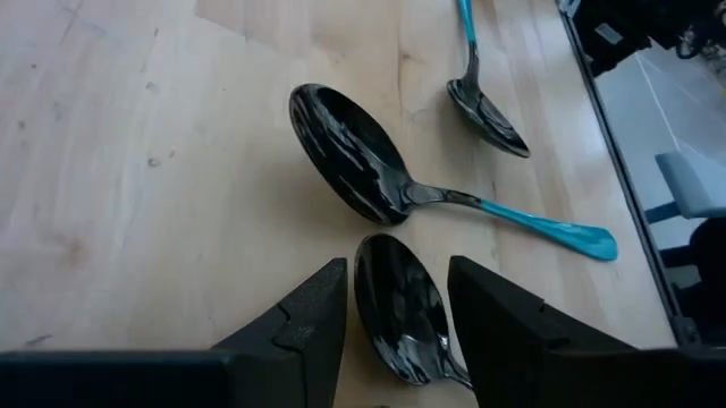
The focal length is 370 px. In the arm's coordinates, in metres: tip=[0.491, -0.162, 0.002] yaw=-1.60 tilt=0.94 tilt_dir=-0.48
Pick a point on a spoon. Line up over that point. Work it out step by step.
Spoon: at (399, 308)
Going straight down, the gripper lands at: (397, 273)
Gap right in the image ≈ 0.001 m
Gap up in the image ≈ -0.010 m
Image right, in the arm's axes = (cos(yaw), sin(yaw)) = (cos(-1.60), sin(-1.60)) = (-0.029, -1.000)
Image up, in the arm's axes = (-sin(yaw), cos(yaw)) = (1.000, -0.029)
Move = gap right × image right + gap up × image up = 0.001 × (-0.029, -1.000) + (-0.010) × (1.000, -0.029) = (-0.010, -0.001) m
Goal = tip + move = (0.491, -0.162) + (-0.010, -0.001) = (0.481, -0.163) m
Length of the move = √((-0.010)² + (-0.001)²) = 0.010 m
Lined up before moving (within 0.02 m)? 0.010 < 0.02, so yes
